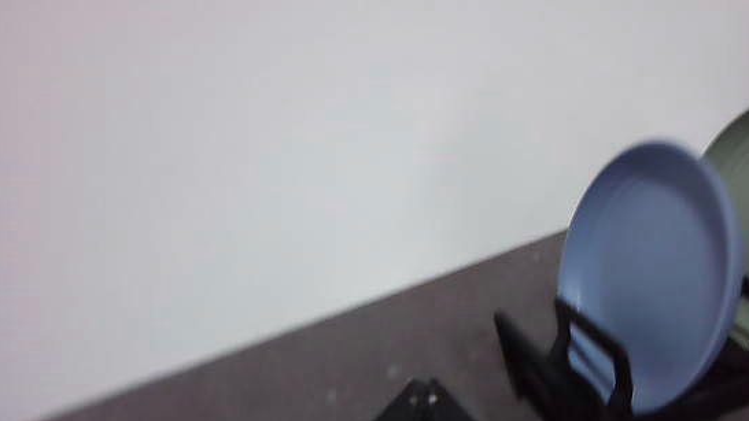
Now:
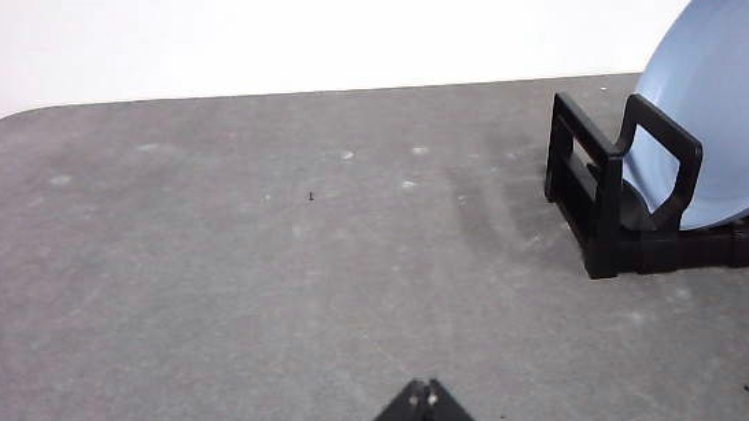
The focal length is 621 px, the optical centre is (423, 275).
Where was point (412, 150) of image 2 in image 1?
[387, 372]
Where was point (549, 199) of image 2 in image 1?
[518, 396]
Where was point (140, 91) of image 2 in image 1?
[130, 377]
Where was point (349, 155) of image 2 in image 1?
[333, 396]
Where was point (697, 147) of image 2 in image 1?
[620, 350]
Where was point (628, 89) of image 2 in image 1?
[557, 253]
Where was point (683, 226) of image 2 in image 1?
[637, 414]
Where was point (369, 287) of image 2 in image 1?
out of view
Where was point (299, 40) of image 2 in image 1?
[263, 293]
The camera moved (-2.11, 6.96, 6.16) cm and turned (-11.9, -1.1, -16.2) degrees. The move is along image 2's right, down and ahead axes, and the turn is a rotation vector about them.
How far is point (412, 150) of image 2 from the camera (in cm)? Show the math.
Match in image 1: (387, 372)
Lens distortion: small
With the camera's turn undone = (387, 372) rotated by (11.9, 1.1, 16.2) degrees = (392, 232)
Parallax in y = 232 - 150 = 82 px
Pixels from centre = 232 - 275 = -43 px
Depth = (focal length · move down - pixels from centre · move ahead) / parallax = (621 · 6.96 - (-43) · 6.16) / 82 = (4322.16 - (-264.88)) / 82 = 4587.04 / 82 = 55.9 cm
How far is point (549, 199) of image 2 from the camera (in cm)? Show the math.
Match in image 1: (518, 396)
Lens distortion: small
With the camera's turn undone = (518, 396) rotated by (11.9, 1.1, 16.2) degrees = (509, 290)
Parallax in y = 290 - 199 = 91 px
Pixels from centre = 290 - 275 = 15 px
Depth = (focal length · move down - pixels from centre · move ahead) / parallax = (621 · 6.96 - 15 · 6.16) / 91 = (4322.16 - 92.4) / 91 = 4229.76 / 91 = 46.5 cm
